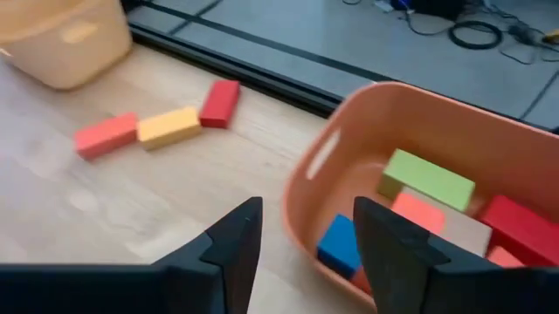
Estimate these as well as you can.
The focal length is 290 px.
> Which is closer, the red block seen at x=220, y=105 or the green block seen at x=410, y=171, to the gripper fingertips?
green block
> do i go right to grab the small orange block seen at x=501, y=256? (Y/N)
Y
> How far must the jaws travel forward to reach the level of the small orange block seen at x=501, y=256 (inches)?
2
> Distance from the jaw tips to the orange bin seen at x=395, y=116 along the approach axis (inches)?
5
> What lateral offset do the fingertips have to make up to be aligned with the orange bin seen at x=395, y=116 (inches)? Positive means right.
3
